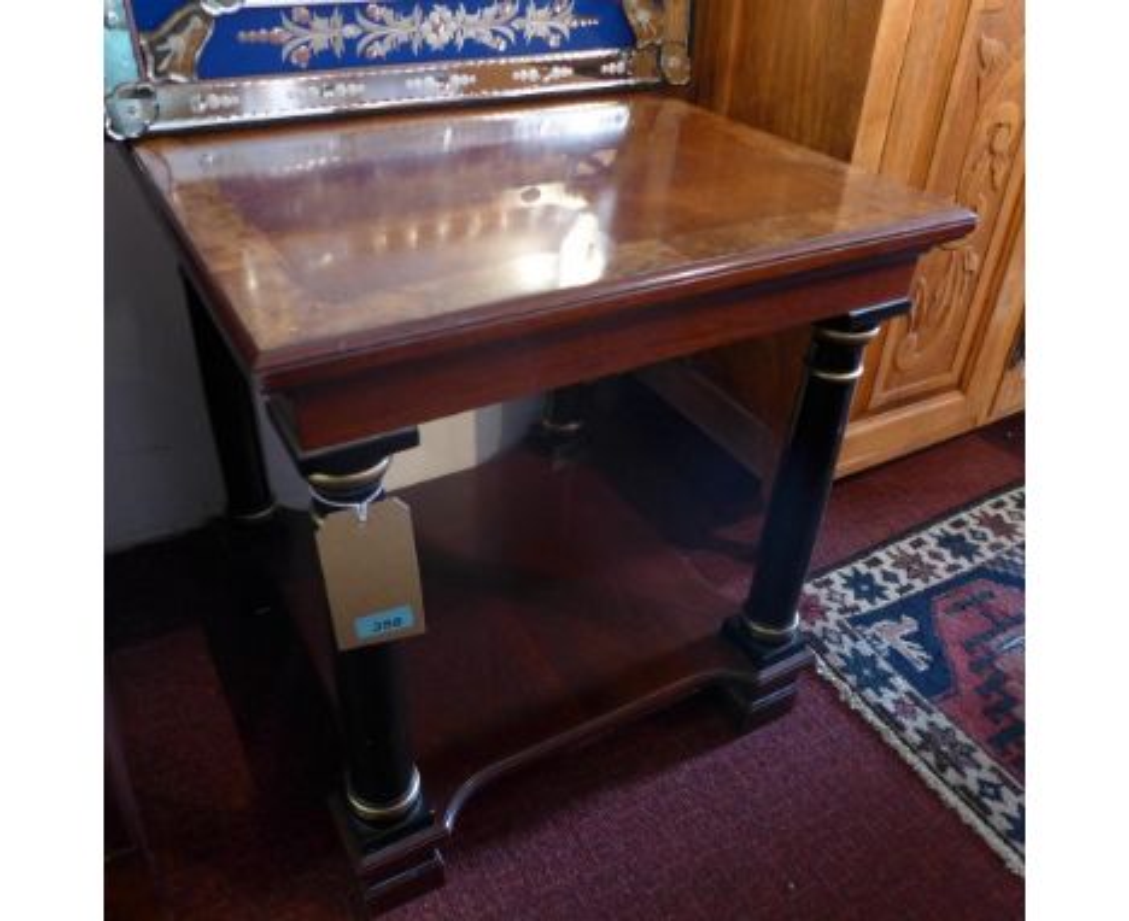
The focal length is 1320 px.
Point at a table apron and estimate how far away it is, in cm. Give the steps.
Position in the image: (568, 355)
Opposite edges: (293, 418), (910, 278)
Size in the image = √((910 - 293)² + (418 - 278)²) = 633 px
Real size ≈ 46.1 cm
Distance = focal length · real size / size in the image = 1320 · 46.1 / 633 = 96.1 cm
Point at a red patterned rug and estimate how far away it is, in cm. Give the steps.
Position in the image: (937, 656)
Opposite edges: (908, 536), (1014, 869)
Size in the image = √((1014 - 908)² + (869 - 536)²) = 349 px
Real size ≈ 37.6 cm
Distance = focal length · real size / size in the image = 1320 · 37.6 / 349 = 142.2 cm
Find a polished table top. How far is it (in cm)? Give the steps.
Position in the image: (505, 218)
Opposite edges: (179, 232), (961, 210)
Size in the image = √((961 - 179)² + (232 - 210)²) = 782 px
Real size ≈ 61.6 cm
Distance = focal length · real size / size in the image = 1320 · 61.6 / 782 = 104.0 cm
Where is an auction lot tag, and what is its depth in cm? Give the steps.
Position in the image: (372, 575)
Opposite edges: (370, 507), (377, 642)
Size in the image = √((377 - 370)² + (642 - 507)²) = 135 px
Real size ≈ 9.9 cm
Distance = focal length · real size / size in the image = 1320 · 9.9 / 135 = 96.8 cm
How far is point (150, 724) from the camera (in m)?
1.299
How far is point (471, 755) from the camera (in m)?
1.206
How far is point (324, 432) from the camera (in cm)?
90.3
